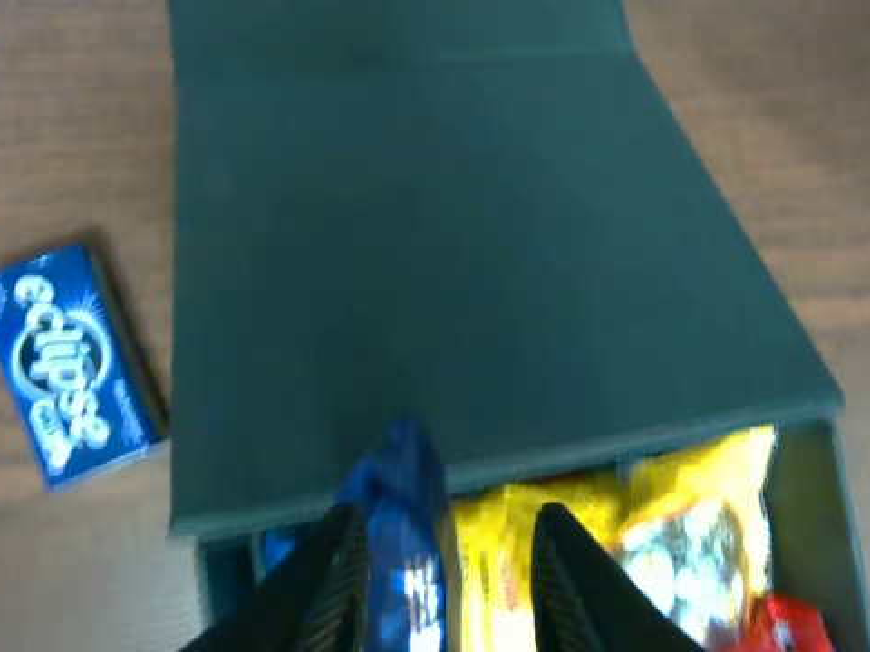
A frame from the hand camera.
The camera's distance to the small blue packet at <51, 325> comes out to twenty centimetres.
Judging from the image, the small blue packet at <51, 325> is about eight centimetres long.
